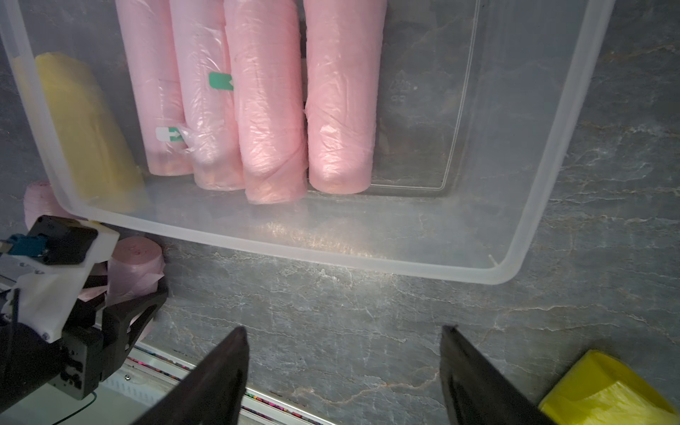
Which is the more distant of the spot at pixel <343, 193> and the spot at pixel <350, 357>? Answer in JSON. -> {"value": "spot at pixel <350, 357>"}
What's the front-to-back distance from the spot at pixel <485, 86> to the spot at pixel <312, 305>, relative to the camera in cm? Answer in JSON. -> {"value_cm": 9.0}
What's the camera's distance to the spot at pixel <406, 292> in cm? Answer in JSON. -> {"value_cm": 23.8}
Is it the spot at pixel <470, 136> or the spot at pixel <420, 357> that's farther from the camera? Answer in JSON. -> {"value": "spot at pixel <420, 357>"}
